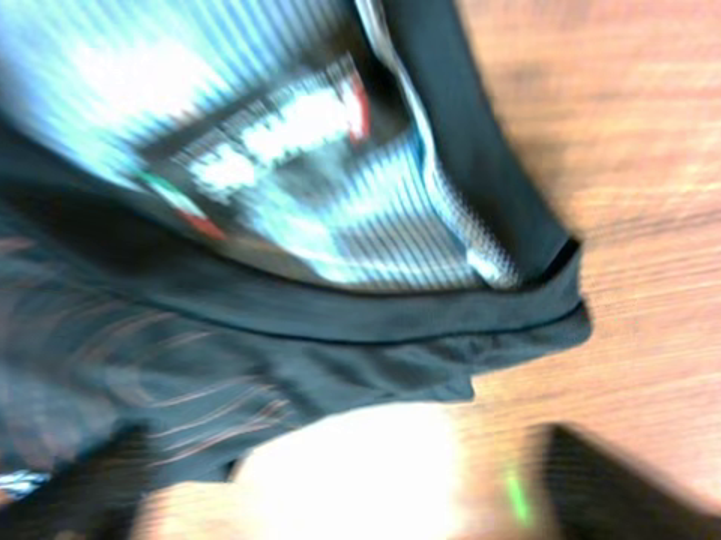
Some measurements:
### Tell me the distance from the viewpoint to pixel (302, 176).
108mm

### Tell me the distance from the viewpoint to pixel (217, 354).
146mm

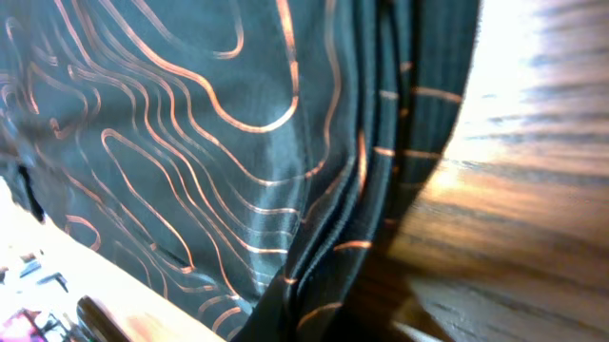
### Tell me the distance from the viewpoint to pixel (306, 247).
83mm

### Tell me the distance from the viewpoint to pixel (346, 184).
72mm

